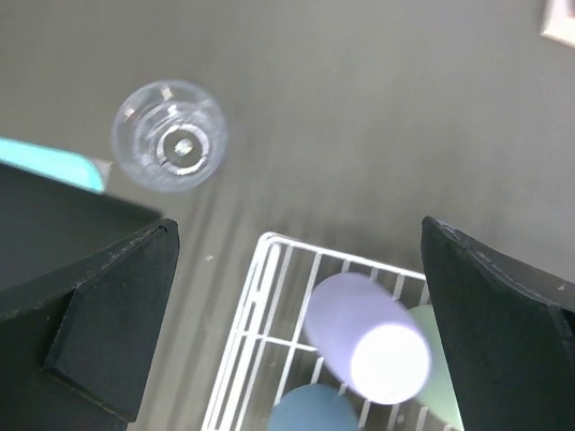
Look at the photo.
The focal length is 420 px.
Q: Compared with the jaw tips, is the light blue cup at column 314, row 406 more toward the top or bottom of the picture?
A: Bottom
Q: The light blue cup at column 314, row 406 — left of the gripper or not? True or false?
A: False
